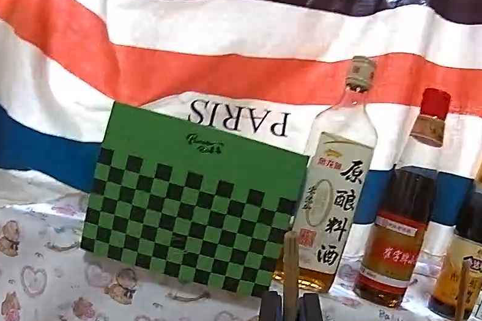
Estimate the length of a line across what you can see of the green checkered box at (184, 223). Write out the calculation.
Real size ≈ 13.2 cm
Endpoints: (168, 276), (213, 128)
Size in the image = √((213 - 168)² + (276 - 128)²) = 155 px
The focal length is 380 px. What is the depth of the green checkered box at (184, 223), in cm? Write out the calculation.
Distance = focal length · real size / size in the image = 380 · 13.2 / 155 = 32.4 cm
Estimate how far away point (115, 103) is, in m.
0.281
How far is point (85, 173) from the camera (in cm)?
35.7
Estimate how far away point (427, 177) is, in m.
0.402
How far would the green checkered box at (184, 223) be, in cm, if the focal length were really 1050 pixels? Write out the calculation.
Distance = focal length · real size / size in the image = 1050 · 13.2 / 155 = 89.4 cm
